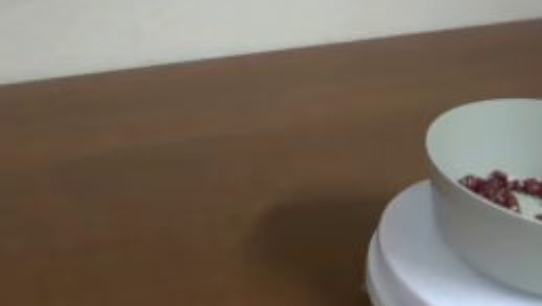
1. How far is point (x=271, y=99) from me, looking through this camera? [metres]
0.580 m.
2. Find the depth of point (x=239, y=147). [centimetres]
50.7 cm.
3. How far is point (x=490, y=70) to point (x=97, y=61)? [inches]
14.0 in.
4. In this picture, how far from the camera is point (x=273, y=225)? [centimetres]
42.5 cm.
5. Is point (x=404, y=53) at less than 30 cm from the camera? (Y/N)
N.
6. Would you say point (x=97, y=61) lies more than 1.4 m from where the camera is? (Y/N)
N.
